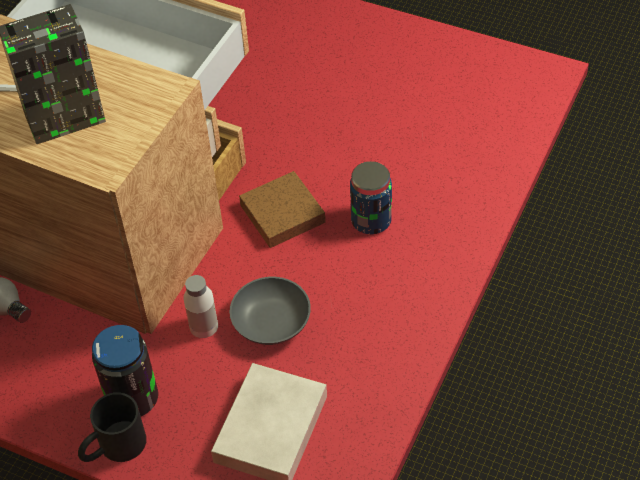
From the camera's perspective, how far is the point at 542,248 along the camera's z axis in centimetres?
281.5

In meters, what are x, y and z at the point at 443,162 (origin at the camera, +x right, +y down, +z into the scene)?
(0.206, -0.129, 2.174)

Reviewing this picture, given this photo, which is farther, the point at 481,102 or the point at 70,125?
the point at 481,102

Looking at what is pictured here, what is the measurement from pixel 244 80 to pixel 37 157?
2.047 feet

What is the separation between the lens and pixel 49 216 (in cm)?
184.7

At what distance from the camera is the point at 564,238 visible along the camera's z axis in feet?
9.28

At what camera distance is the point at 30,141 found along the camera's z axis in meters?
1.78

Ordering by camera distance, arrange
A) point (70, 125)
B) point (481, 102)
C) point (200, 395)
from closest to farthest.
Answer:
point (70, 125)
point (200, 395)
point (481, 102)

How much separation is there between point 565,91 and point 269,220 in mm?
585

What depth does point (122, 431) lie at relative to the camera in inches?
70.52

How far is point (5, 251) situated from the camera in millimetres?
1995

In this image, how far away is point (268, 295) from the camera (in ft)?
6.59

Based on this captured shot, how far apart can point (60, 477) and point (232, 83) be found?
2.758ft

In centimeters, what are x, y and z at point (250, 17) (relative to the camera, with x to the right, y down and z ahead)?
(-12.9, -41.1, 241.3)

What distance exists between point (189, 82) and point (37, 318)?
0.46 m

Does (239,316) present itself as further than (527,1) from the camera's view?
No

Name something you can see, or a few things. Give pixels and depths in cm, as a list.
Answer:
- bottle [200, 307]: 191.5 cm
- box [269, 424]: 184.0 cm

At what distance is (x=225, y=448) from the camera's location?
1.82 m
